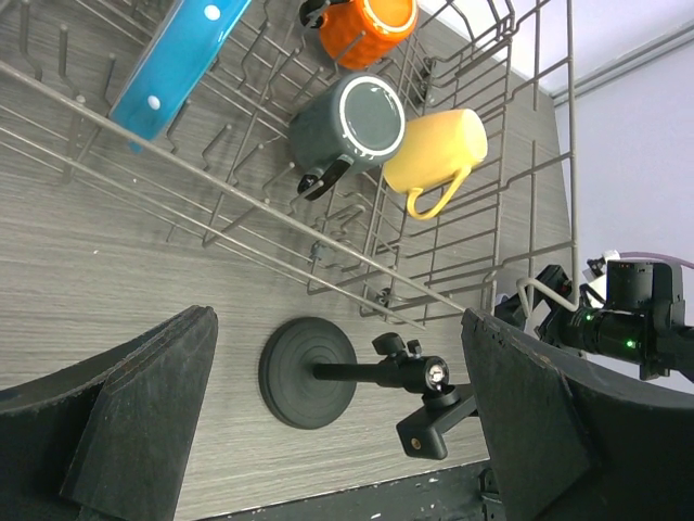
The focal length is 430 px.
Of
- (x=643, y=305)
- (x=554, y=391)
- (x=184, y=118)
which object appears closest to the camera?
(x=554, y=391)

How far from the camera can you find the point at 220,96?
41.8 centimetres

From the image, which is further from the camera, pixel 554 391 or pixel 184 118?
pixel 184 118

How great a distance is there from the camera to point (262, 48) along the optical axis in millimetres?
474

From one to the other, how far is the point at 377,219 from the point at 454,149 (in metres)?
0.142

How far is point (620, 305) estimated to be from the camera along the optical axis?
48.3 centimetres

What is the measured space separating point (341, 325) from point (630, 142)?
2.457ft

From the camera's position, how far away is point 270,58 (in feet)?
1.568

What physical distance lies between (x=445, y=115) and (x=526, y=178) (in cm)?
41.2

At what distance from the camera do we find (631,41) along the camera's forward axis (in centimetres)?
82.5

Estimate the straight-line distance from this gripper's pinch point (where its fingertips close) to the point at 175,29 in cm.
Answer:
17.4

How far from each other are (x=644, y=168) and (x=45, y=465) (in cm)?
100.1

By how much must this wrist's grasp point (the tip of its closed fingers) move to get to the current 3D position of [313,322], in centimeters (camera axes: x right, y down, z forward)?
(-3.2, 4.4, 29.4)

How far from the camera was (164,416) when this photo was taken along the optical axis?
0.345ft

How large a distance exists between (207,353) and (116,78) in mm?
349

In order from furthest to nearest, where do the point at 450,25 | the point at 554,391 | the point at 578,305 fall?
1. the point at 450,25
2. the point at 578,305
3. the point at 554,391

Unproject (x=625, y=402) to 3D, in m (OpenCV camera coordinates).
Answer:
(0.042, 0.021, 0.064)

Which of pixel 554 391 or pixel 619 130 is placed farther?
pixel 619 130

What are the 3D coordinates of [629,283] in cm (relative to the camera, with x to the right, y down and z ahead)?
(31.6, 2.4, 47.4)

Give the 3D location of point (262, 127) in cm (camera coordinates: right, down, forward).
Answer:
(-9.3, -14.8, 46.5)

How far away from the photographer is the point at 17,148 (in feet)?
1.077

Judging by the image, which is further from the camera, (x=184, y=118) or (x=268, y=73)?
(x=268, y=73)

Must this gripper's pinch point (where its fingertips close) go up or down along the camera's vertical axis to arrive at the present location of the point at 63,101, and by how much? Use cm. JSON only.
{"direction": "up", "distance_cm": 9.7}

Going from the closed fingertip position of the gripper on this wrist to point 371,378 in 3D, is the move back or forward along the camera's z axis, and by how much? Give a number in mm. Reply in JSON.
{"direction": "forward", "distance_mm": 200}

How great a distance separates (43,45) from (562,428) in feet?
1.477

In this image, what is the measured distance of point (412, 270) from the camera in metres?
0.563

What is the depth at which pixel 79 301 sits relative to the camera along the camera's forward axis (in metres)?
0.335
